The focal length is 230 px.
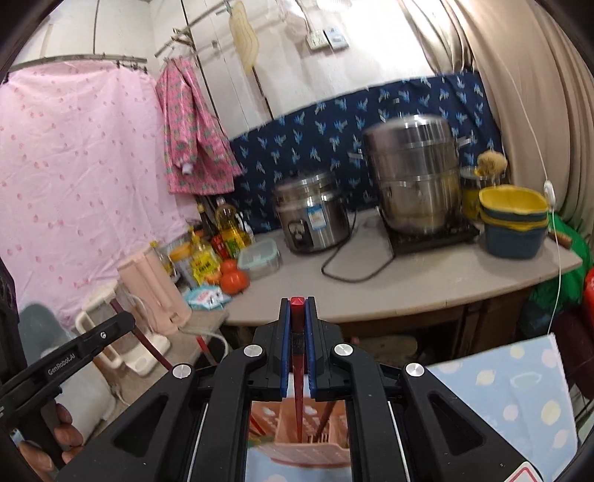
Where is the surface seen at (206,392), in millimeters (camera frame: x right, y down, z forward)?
(-31, 48, 62)

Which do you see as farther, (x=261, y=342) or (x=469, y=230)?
(x=469, y=230)

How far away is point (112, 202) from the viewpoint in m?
0.637

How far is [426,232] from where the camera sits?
58.4 centimetres

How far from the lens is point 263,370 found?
0.071 meters

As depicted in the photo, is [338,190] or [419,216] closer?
[419,216]

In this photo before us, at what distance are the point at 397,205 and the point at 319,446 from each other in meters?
0.580

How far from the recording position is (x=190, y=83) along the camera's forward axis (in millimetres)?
762

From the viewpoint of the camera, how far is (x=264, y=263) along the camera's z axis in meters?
0.750

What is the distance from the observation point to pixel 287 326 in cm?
9.7

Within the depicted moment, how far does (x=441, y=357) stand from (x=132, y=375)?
1097mm

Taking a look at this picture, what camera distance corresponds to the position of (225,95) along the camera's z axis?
95.4cm

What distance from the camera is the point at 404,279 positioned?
0.531 m

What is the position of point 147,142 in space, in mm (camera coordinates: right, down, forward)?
(-687, -484, 800)

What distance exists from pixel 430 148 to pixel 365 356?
22.57 inches

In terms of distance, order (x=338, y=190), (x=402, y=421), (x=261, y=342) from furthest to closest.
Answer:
(x=338, y=190), (x=261, y=342), (x=402, y=421)

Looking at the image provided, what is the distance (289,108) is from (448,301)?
1.004 m
